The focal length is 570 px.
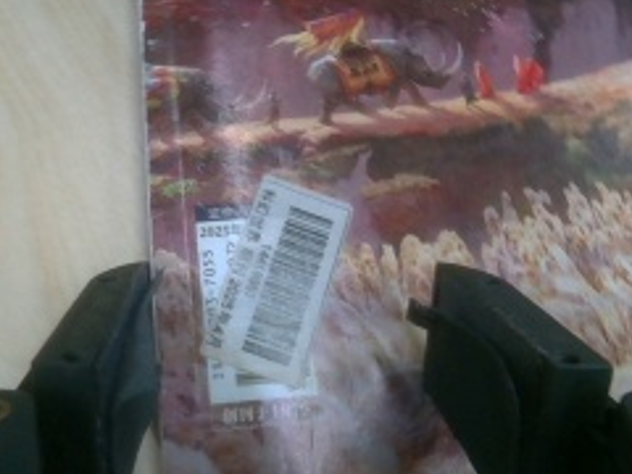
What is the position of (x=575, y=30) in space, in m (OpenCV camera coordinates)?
(0.063, -0.051, 0.154)

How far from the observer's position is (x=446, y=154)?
0.13 meters

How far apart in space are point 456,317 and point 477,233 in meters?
0.04

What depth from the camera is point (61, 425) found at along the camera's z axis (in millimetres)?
62

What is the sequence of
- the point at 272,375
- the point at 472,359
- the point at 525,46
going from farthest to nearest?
the point at 525,46 > the point at 272,375 > the point at 472,359

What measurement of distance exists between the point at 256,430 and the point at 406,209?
0.183ft

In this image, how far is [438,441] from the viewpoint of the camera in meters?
0.10

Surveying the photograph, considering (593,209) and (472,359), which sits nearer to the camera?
(472,359)

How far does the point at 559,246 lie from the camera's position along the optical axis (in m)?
0.13

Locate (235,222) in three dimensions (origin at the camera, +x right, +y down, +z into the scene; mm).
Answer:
(-17, -3, 116)

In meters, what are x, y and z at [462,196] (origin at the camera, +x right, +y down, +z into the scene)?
(0.031, -0.009, 0.130)

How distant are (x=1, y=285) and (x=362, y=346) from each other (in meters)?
0.07

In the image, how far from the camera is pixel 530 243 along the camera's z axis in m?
0.13

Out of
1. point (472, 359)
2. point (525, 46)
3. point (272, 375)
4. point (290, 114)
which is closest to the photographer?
point (472, 359)

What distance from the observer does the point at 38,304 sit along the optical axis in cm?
10.6

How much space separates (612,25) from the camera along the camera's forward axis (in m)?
0.16

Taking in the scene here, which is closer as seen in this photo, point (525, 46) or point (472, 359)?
point (472, 359)

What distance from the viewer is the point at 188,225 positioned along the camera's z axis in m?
0.11

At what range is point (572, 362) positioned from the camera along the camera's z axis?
0.07 m

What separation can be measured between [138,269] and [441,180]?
71 millimetres

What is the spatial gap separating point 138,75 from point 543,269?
0.10 meters
